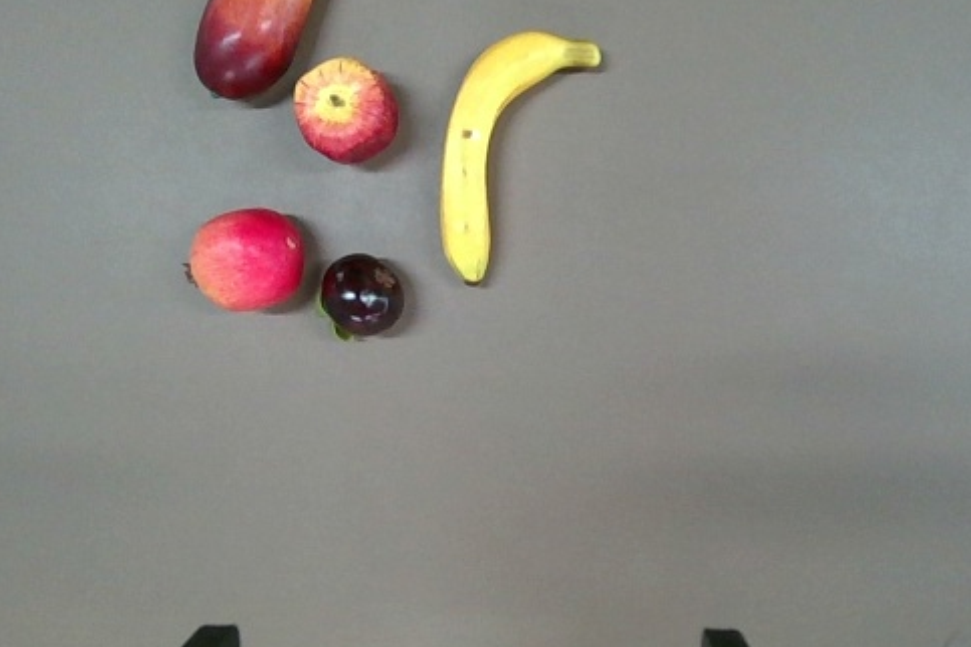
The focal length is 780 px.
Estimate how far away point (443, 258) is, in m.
0.60
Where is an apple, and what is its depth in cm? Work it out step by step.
Pixel: (344, 109)
Edges: (322, 63), (369, 156)
Span in pixels = sqrt((369 - 322)^2 + (156 - 63)^2) = 104 px
Real span ≈ 6.8 cm
Distance = focal length * real span / span in pixels = 780 * 6.8 / 104 = 51.0 cm
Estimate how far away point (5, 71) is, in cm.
60.0
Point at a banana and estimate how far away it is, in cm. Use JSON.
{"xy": [471, 145], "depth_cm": 54.9}
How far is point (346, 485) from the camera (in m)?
0.63
